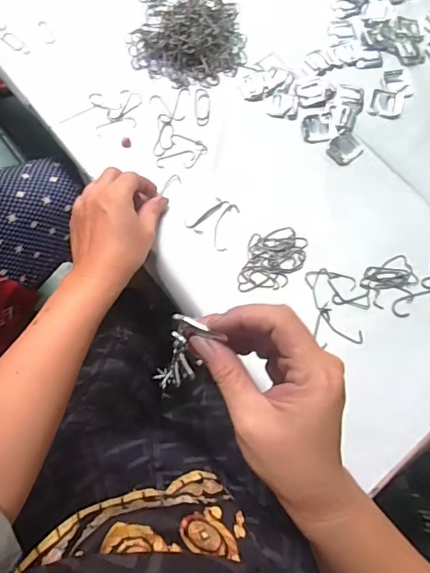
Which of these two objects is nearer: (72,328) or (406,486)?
(72,328)

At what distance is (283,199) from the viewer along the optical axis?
47.7cm

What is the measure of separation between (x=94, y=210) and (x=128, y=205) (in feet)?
0.098

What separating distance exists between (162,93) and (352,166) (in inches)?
8.75

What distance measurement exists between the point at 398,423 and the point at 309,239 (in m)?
0.181

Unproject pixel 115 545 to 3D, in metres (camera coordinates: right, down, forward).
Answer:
(-0.076, 0.192, 0.357)

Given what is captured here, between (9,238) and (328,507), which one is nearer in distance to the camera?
(328,507)

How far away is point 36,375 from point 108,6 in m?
0.450

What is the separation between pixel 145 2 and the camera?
1.739ft

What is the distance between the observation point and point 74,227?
0.405m

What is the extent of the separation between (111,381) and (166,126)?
0.355 m

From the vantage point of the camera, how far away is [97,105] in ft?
1.598

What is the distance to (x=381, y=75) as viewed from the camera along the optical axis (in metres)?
0.531

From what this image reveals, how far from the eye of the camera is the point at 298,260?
1.512 ft

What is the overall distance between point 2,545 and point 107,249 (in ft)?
0.720

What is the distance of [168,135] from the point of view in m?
0.485

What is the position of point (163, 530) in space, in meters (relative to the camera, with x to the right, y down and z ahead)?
(-0.041, 0.182, 0.363)

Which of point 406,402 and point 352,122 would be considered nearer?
point 406,402

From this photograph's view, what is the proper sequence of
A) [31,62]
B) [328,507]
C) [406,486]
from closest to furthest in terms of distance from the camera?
[328,507] → [31,62] → [406,486]

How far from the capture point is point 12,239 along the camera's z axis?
525mm

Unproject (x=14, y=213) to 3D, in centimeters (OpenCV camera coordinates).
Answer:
(-23.7, -8.7, 52.0)

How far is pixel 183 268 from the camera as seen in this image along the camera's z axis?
1.476 ft

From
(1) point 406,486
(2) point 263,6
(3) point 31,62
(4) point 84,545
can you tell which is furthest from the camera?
(1) point 406,486
